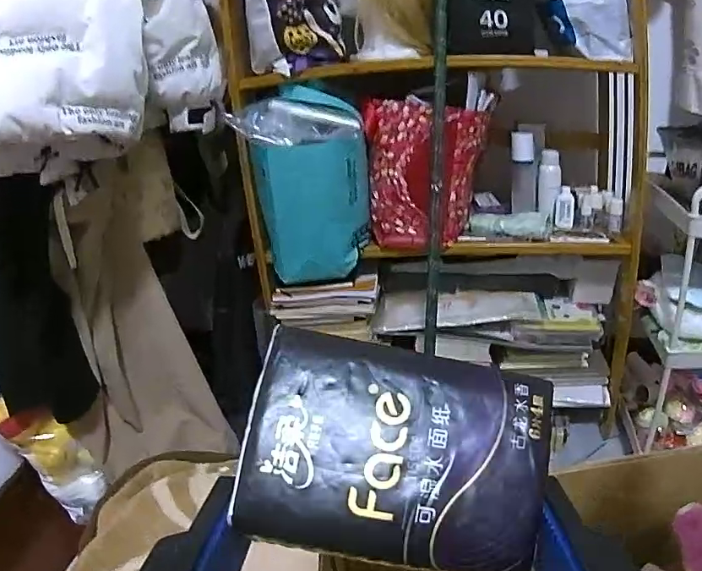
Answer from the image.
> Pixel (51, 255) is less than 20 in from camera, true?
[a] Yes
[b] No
b
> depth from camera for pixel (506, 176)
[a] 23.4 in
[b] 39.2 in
b
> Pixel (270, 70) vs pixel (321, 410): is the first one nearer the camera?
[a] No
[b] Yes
a
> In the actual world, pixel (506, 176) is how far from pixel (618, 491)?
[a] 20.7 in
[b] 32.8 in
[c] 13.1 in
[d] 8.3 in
b
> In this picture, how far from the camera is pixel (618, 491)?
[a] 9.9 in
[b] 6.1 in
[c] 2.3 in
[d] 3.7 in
a
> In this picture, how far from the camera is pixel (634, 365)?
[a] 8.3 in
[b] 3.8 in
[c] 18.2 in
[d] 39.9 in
d
